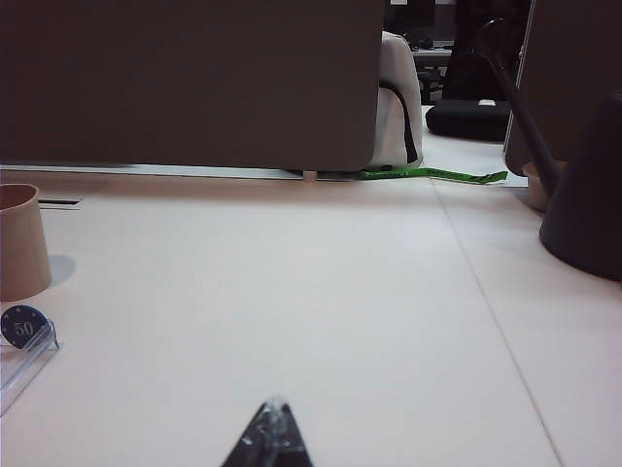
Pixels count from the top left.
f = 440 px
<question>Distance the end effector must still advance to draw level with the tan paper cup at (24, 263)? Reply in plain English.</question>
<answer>The forward offset of the tan paper cup at (24, 263) from the gripper's fingertips along the gripper's axis is 26.4 centimeters.</answer>
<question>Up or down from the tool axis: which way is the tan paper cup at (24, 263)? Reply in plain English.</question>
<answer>To aim directly at the tan paper cup at (24, 263), the end effector must shift, in its own frame, down.</answer>
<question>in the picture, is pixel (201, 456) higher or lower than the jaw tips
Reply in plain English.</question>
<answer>In the picture, pixel (201, 456) appears lower than the jaw tips.</answer>
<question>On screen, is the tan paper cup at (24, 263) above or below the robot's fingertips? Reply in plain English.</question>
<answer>The tan paper cup at (24, 263) appears above the robot's fingertips in the picture.</answer>
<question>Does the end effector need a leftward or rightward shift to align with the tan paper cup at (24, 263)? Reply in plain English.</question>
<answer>The tan paper cup at (24, 263) lies to the gripper's left.</answer>
